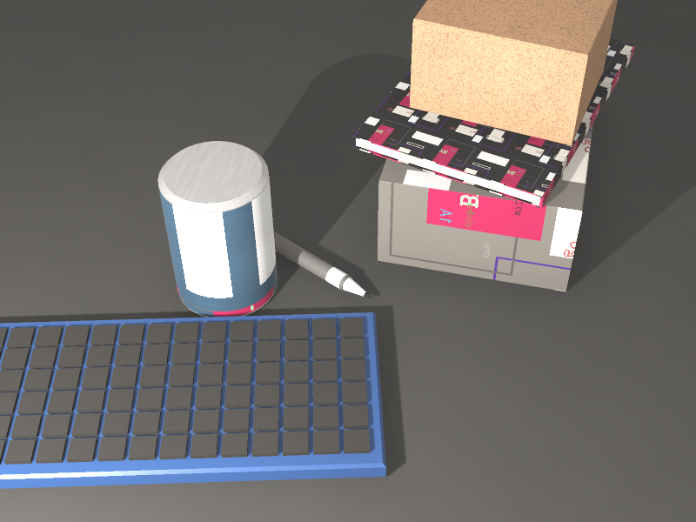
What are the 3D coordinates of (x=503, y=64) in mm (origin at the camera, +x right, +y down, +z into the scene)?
(108, -136, 691)

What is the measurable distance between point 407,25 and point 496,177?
0.364m

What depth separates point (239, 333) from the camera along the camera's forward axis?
68.5 cm

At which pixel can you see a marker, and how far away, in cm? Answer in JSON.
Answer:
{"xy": [317, 266], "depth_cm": 74.0}

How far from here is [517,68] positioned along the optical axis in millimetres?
688

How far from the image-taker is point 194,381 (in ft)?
2.162

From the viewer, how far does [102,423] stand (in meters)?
0.635

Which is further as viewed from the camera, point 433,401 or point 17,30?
point 17,30

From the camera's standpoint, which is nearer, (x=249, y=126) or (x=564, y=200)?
(x=564, y=200)

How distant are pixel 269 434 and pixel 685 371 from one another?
0.942 ft

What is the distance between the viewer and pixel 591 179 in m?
0.827

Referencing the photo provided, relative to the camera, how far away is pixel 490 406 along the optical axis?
65.9cm

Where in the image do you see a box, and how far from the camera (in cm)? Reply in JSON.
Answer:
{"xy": [511, 62], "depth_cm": 68.7}

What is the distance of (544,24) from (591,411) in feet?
0.873

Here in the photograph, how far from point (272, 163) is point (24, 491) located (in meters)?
0.350

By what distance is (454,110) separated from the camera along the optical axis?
28.87 inches

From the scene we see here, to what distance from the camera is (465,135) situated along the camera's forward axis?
0.724 metres

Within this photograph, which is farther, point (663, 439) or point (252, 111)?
point (252, 111)

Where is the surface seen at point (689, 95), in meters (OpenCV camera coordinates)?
(0.313, -0.152, 0.912)
